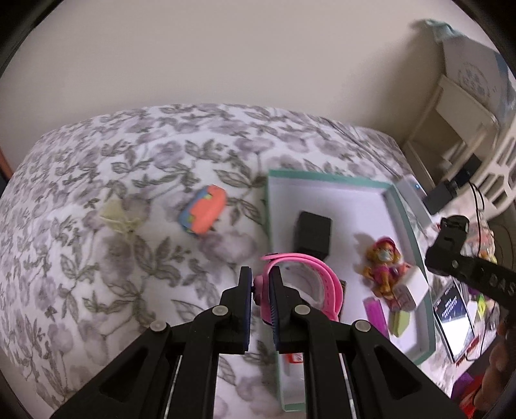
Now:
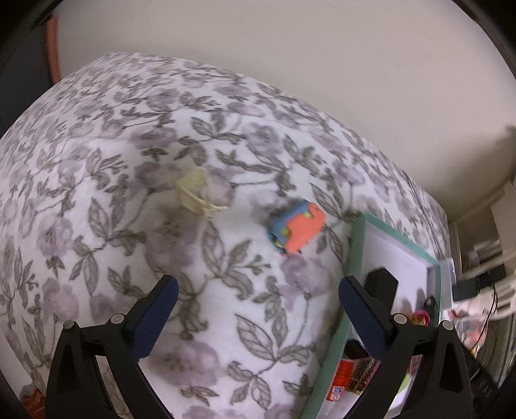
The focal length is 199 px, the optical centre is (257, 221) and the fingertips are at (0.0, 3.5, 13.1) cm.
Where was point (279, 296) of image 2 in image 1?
[205, 273]
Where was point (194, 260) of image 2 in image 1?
[133, 268]
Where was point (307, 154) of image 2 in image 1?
[208, 147]
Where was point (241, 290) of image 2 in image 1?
[170, 279]
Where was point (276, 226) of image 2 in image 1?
[182, 217]
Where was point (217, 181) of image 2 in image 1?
[137, 203]
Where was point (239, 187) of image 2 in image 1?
[153, 200]
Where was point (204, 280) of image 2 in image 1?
[142, 280]
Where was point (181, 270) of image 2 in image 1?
[126, 279]
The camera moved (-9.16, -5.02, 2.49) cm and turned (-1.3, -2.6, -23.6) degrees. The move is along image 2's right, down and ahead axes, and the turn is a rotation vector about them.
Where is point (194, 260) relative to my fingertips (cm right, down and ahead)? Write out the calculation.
Same point in image 1: (133, 268)
Lens distortion: too large to triangulate
Estimated depth: about 18.9 cm
Right of the camera: about -6.3 cm
Down from the camera: about 3.9 cm
From the fingertips = (right, down, depth) - fingertips = (-6.3, 3.9, 18.9) - (0.0, 3.5, 13.1) = (-6.3, 0.4, 5.8) cm
If I closed now, would that point be between the fingertips? no
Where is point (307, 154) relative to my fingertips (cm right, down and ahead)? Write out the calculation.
Same point in image 1: (208, 147)
Lens distortion: too large to triangulate
Estimated depth: about 29.8 cm
Right of the camera: about 8.1 cm
Down from the camera: about -10.7 cm
From the fingertips = (right, down, depth) - fingertips = (8.1, -10.7, 29.8) - (0.0, 3.5, 13.1) = (8.1, -14.2, 16.7) cm
If I closed now, would that point be between the fingertips? no
